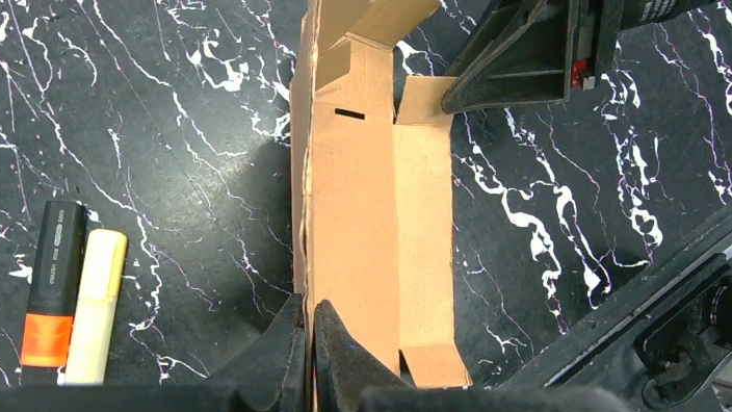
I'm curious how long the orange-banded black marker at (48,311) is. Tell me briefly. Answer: Maybe 10.5 centimetres.
